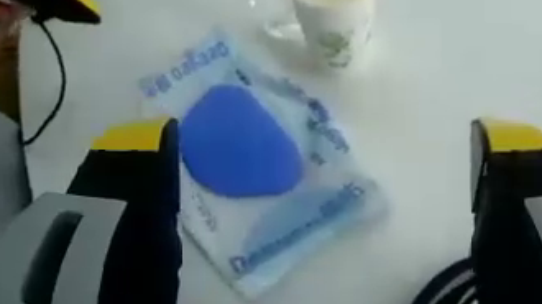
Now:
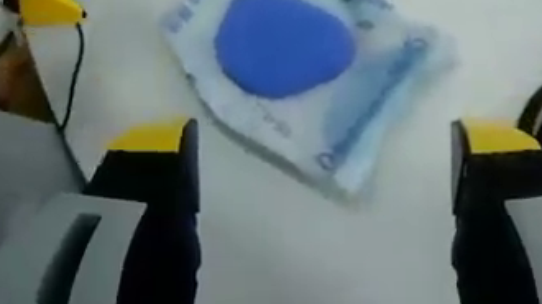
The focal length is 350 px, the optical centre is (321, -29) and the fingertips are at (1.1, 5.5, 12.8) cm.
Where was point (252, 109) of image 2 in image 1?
[191, 197]
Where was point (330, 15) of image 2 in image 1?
[289, 138]
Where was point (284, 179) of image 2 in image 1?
[203, 265]
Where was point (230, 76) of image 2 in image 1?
[184, 159]
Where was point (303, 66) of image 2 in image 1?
[248, 175]
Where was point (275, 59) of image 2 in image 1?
[227, 159]
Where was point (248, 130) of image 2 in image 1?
[183, 215]
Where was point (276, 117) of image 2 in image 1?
[210, 211]
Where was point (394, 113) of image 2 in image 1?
[310, 247]
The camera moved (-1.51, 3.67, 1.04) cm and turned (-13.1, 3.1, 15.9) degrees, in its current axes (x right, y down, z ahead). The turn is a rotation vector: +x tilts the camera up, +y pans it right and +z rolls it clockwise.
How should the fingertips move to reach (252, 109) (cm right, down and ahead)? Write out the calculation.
Same point in image 1: (191, 197)
Lens distortion: too large to triangulate
Depth by eye ~ 19.6 cm
Right of the camera ~ -4.1 cm
Down from the camera ~ 8.3 cm
Offset = (right, down, depth) - fingertips = (-4.1, 8.3, 19.6) - (1.1, 5.5, 12.8) = (-5.2, 2.8, 6.8) cm
Between the fingers? no
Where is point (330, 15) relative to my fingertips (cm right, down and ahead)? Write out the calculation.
Same point in image 1: (289, 138)
Lens distortion: too large to triangulate
Depth by eye ~ 23.0 cm
Right of the camera = (x - centre x) * depth / focal length = (330 - 321) * 23.0 / 350 = 0.6 cm
Down from the camera = (y - centre y) * depth / focal length = (15 - (-29)) * 23.0 / 350 = 2.9 cm
Offset = (right, down, depth) - fingertips = (0.6, 2.9, 23.0) - (1.1, 5.5, 12.8) = (-0.5, -2.6, 10.2) cm
Between the fingers? no
